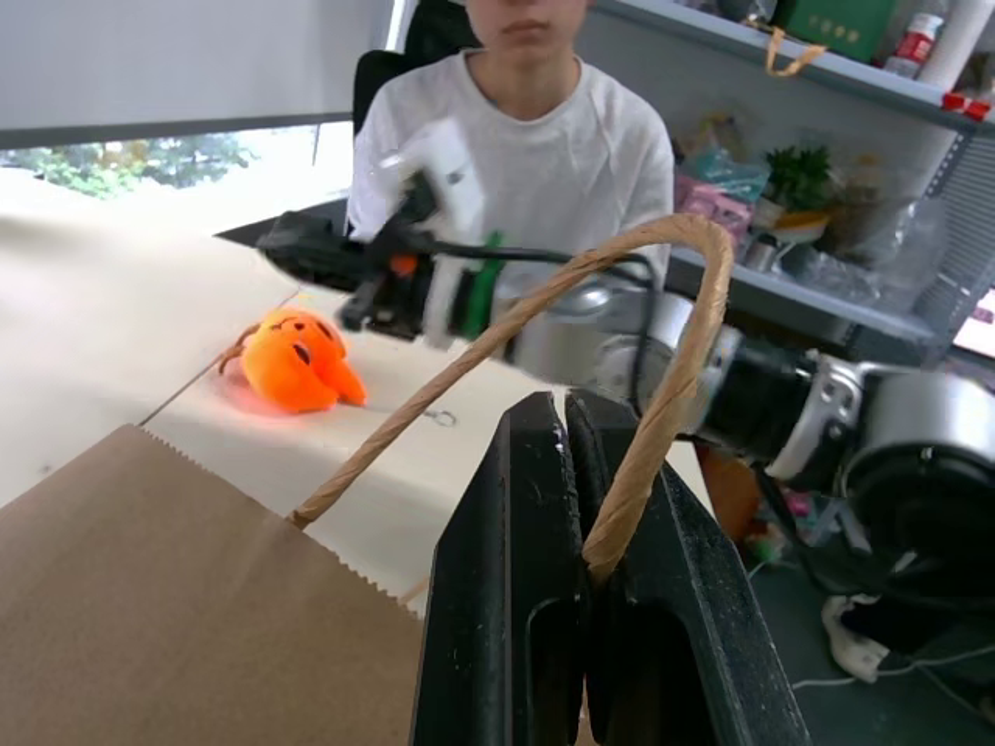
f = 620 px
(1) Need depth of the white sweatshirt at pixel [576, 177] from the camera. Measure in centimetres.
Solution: It's roughly 84.3 cm from the lens.
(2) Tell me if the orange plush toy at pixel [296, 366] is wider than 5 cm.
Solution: Yes.
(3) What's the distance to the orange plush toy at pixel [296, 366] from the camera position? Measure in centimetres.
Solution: I'd estimate 42.2 cm.
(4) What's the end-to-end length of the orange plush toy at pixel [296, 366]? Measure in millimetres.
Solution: It's 98 mm long.
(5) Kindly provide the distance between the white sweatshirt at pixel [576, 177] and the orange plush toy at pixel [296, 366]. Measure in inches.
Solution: My estimate is 21.8 in.
